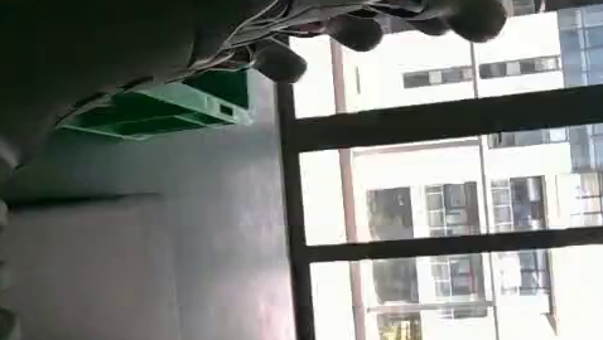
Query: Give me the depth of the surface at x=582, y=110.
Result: 2.01 meters, roughly.
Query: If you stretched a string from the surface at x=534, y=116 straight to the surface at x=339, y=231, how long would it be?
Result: It comes to 0.98 meters.
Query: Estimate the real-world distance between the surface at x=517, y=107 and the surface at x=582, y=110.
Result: Around 0.25 meters.
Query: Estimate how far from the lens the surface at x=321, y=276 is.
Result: 2.49 meters.
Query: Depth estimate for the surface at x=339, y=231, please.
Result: About 2.45 meters.
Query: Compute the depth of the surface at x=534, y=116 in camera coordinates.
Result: That's 2.08 meters.
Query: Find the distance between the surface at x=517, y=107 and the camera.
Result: Its depth is about 2.10 meters.
